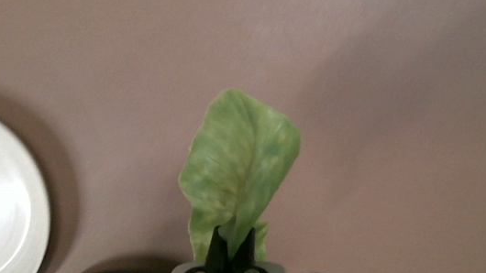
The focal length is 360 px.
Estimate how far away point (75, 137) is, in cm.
30.9
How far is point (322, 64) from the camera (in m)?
0.31
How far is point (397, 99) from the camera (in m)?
0.31
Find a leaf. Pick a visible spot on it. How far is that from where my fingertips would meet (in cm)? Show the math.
Where the fingertips would meet: at (234, 244), depth ≈ 16.4 cm
Leaf: at (244, 149), depth ≈ 15.3 cm
Forward = object depth - fingertip depth = 15.3 - 16.4 = -1.1 cm
Right of the fingertips ≈ 0.5 cm
Down from the fingertips ≈ -4.5 cm
Distance = √(forward² + right² + down²) = √((-1.1)² + 0.5² + (-4.5)²) = 4.7 cm
